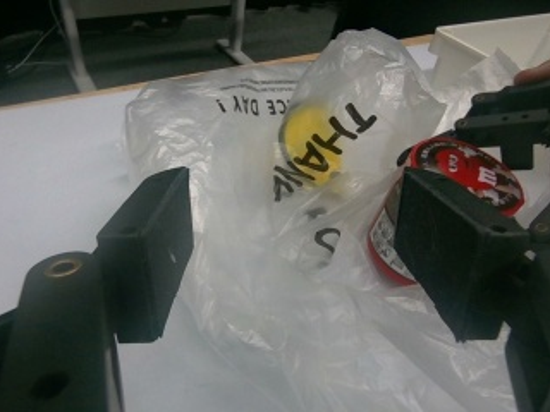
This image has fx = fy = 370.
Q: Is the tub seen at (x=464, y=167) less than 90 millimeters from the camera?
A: No.
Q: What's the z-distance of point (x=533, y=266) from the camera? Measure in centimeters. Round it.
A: Around 7 centimeters.
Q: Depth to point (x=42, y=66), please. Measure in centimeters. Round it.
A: Around 163 centimeters.
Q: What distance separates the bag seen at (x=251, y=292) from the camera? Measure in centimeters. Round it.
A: Around 21 centimeters.
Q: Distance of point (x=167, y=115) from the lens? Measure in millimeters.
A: Around 243 millimeters.
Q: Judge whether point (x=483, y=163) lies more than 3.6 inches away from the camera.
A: Yes.
